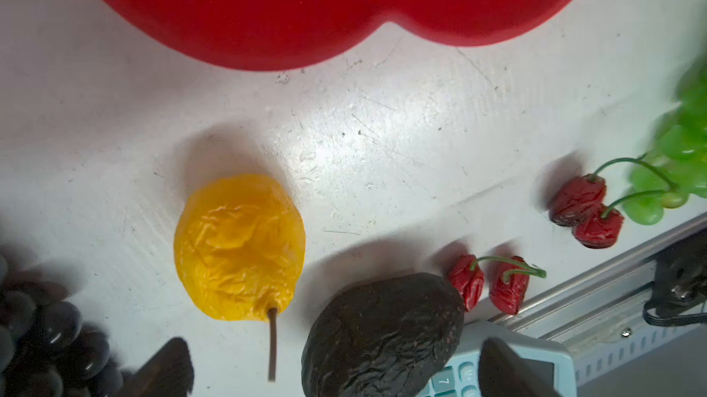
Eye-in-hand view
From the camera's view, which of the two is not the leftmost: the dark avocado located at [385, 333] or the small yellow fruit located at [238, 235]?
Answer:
the dark avocado
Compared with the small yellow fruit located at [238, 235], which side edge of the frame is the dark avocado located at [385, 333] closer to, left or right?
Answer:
right
